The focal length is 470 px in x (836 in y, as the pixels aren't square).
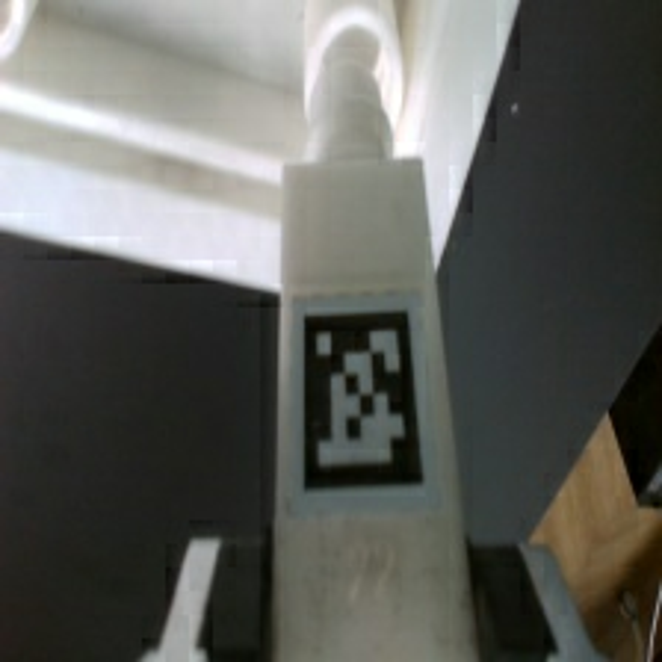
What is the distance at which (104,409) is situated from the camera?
0.806 feet

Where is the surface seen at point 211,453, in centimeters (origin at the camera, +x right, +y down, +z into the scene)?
(-7.1, 4.1, 26.8)

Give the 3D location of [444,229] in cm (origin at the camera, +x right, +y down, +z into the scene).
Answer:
(4.1, -2.1, 17.7)

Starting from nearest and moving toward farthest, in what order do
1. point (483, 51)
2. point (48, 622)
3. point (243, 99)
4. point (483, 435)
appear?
point (483, 51), point (243, 99), point (483, 435), point (48, 622)

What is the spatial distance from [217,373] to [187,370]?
15 mm

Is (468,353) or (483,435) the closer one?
(468,353)

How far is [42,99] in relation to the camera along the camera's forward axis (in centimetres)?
14.6

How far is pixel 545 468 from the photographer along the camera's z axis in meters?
0.301

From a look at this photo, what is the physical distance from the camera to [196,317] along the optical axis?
223 millimetres

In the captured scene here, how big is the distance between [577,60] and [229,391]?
0.595 feet

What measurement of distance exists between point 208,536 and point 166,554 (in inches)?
1.19

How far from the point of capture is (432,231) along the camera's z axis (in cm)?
17.7

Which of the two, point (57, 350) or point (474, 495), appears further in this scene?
point (474, 495)

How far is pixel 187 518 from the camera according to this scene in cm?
29.4

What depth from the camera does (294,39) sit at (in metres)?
0.168

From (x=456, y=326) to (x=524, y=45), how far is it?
8.6 centimetres

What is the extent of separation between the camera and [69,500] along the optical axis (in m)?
0.278

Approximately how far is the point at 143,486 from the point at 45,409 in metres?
0.058

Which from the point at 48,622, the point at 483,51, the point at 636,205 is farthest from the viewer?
the point at 48,622

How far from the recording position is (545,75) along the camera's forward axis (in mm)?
184

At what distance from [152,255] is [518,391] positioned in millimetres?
198

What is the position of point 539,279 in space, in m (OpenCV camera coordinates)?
(0.100, -0.013, 0.230)

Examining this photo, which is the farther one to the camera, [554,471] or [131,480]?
[554,471]
